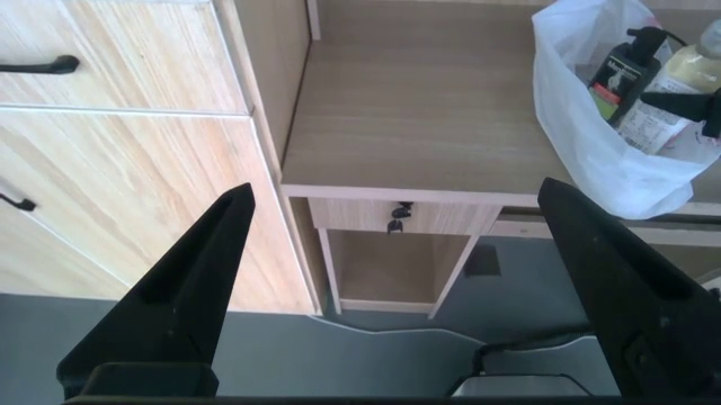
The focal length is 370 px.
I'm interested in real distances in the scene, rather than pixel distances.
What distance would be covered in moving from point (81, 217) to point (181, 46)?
45.6 centimetres

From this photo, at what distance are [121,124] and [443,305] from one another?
981mm

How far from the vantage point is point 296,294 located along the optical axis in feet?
2.983

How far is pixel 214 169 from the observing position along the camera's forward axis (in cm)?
50.9

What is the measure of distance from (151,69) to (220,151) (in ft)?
0.410

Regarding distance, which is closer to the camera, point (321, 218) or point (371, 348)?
point (321, 218)

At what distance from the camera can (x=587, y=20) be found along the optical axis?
22.91 inches

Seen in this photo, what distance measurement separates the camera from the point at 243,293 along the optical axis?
3.028ft

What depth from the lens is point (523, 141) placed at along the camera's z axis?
55.6cm

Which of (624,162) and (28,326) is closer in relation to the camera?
(624,162)

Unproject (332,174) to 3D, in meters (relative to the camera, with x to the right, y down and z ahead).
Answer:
(-0.033, -0.048, 0.517)

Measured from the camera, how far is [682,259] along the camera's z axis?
82.4 centimetres

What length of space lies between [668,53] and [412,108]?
392 mm

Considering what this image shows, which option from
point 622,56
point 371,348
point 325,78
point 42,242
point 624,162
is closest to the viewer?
point 624,162

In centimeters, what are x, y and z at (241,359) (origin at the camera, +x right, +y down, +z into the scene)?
(-32.8, 42.6, 107.2)

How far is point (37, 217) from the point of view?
660 mm

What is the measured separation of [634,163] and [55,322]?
1.500 meters

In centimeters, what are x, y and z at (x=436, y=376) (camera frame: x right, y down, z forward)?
(22.2, 46.5, 104.8)

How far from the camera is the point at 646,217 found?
0.463 metres

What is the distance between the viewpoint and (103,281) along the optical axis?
942mm

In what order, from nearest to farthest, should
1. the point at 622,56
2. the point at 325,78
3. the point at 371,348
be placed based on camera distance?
the point at 622,56
the point at 325,78
the point at 371,348

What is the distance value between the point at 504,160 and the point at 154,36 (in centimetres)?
44.8

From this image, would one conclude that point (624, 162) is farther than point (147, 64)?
Yes
